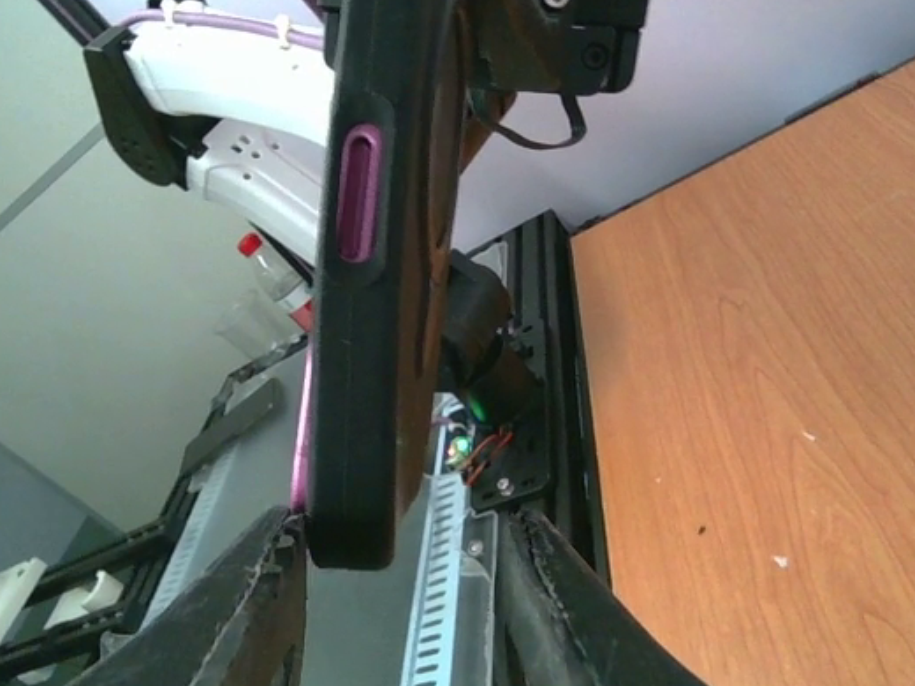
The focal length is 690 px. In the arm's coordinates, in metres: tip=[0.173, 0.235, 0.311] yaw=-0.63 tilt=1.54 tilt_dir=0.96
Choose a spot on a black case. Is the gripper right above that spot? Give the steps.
Black case: pixel (402, 62)
Going straight down, the gripper lands at: (406, 535)
Offset right in the picture ≈ 0.033 m
Offset up in the picture ≈ 0.031 m
Picture right, in the arm's axes = (cos(yaw), sin(yaw)) = (cos(-0.63), sin(-0.63)) = (0.808, -0.589)
Picture up, in the arm's axes = (-sin(yaw), cos(yaw)) = (0.589, 0.808)
Move = offset right * picture right + offset up * picture up = 0.033 * (0.808, -0.589) + 0.031 * (0.589, 0.808) = (0.045, 0.006) m
New position = tip + move = (0.173, 0.235) + (0.045, 0.006) = (0.218, 0.241) m
Length of the move = sqrt(0.045^2 + 0.006^2) = 0.045 m
Lined up (within 0.02 m)? 0.045 >= 0.02, so no
